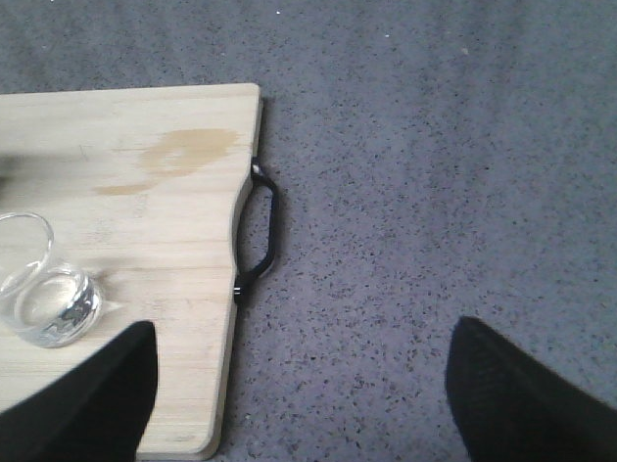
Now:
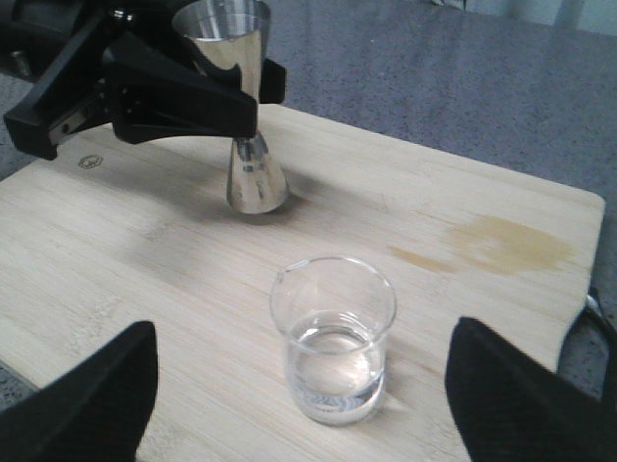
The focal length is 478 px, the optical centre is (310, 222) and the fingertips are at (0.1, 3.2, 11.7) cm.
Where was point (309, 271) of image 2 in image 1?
out of view
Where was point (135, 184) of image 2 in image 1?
out of view
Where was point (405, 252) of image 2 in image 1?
[108, 187]
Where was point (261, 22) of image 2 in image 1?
out of view
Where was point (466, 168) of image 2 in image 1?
[151, 97]
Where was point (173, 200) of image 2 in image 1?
out of view
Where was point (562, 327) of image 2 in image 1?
[233, 195]
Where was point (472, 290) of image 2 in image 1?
[165, 196]
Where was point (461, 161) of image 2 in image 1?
[146, 92]
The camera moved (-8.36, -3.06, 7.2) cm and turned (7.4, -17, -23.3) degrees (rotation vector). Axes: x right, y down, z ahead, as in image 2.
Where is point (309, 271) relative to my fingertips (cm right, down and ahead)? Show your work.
In image 1: out of view, so can't triangulate
Estimated depth ~ 20.9 cm
Right of the camera = (x - centre x) * depth / focal length = (309 - 310) * 20.9 / 478 = 0.0 cm
Down from the camera = (y - centre y) * depth / focal length = (271 - 222) * 20.9 / 478 = 2.1 cm
From the fingertips = (right, down, depth) - fingertips = (0.0, 2.1, 20.9) - (0.1, 3.2, 11.7) = (-0.1, -1.1, 9.2) cm
If I closed now, would that point be between the fingertips? no
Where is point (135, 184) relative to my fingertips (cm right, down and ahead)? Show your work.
In image 1: out of view, so can't triangulate
Estimated depth ~ 34.0 cm
Right of the camera = (x - centre x) * depth / focal length = (135 - 310) * 34.0 / 478 = -12.4 cm
Down from the camera = (y - centre y) * depth / focal length = (184 - 222) * 34.0 / 478 = -2.7 cm
From the fingertips = (right, down, depth) - fingertips = (-12.4, -2.7, 34.0) - (0.1, 3.2, 11.7) = (-12.5, -5.9, 22.3) cm
If I closed now, would that point be between the fingertips? no
